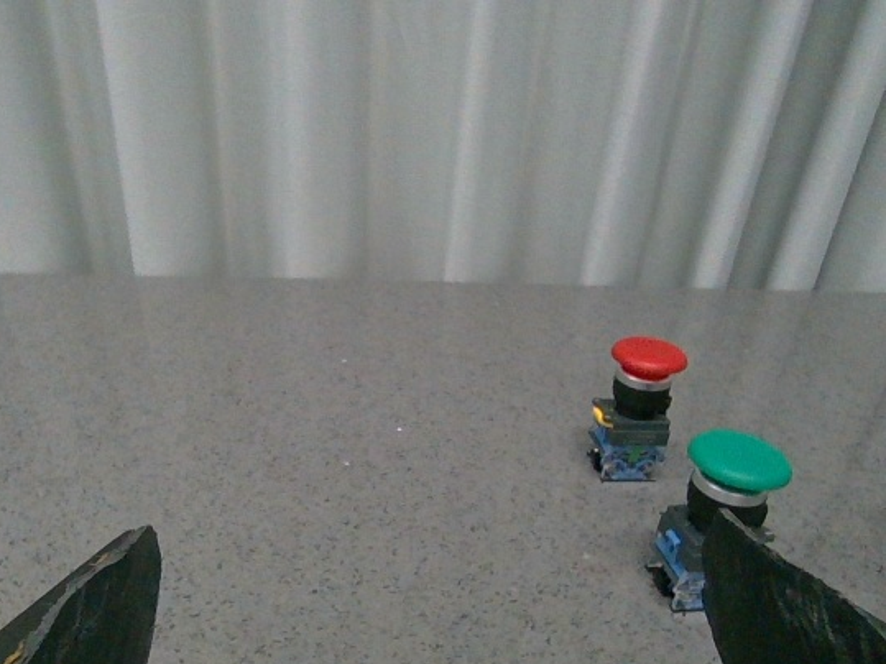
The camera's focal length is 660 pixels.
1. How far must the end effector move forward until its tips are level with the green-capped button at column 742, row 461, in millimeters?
138 millimeters.
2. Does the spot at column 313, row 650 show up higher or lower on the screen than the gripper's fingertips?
Lower.
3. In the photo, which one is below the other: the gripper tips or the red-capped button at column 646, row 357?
The gripper tips.
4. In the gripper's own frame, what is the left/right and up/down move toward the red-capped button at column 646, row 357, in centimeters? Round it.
Right 14 centimeters, down 8 centimeters.
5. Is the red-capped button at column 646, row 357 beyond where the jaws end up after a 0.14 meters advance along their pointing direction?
Yes.
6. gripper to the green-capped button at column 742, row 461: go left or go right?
Right.
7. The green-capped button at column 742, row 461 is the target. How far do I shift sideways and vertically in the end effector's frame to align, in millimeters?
Right 145 millimeters, down 81 millimeters.
